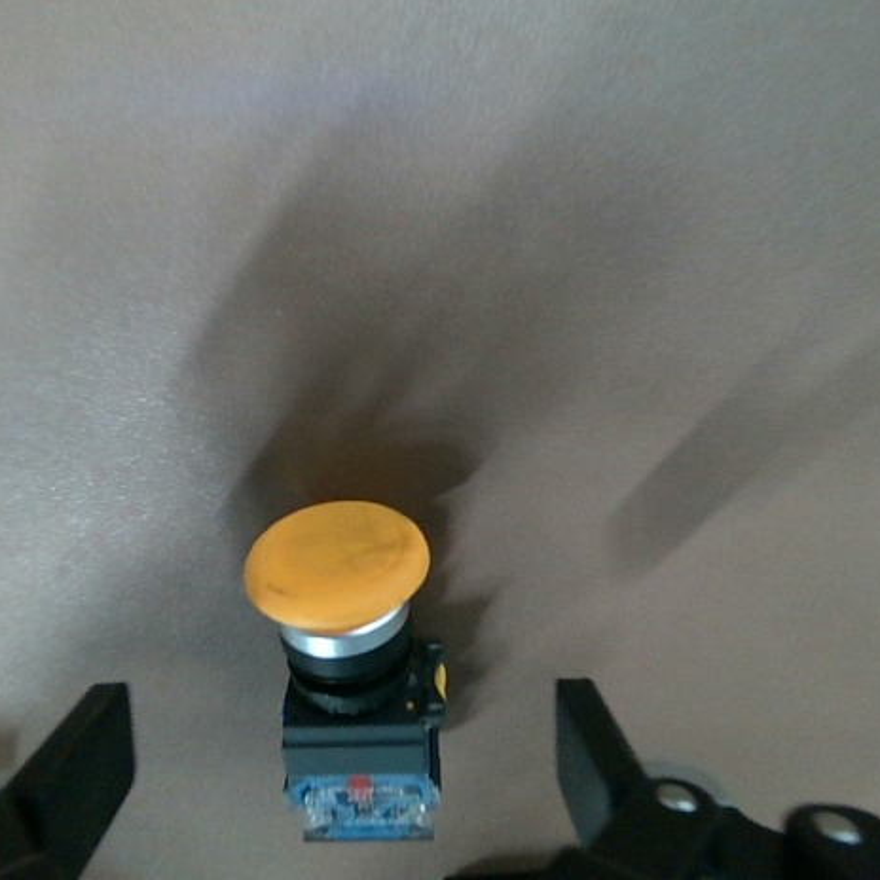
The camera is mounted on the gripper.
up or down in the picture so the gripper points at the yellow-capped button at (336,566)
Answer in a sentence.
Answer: To aim directly at the yellow-capped button at (336,566), the end effector must shift, in its own camera frame, up.
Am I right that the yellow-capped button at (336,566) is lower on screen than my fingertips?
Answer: No.
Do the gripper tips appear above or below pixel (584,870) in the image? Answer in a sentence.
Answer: In the image, the gripper tips are above pixel (584,870).
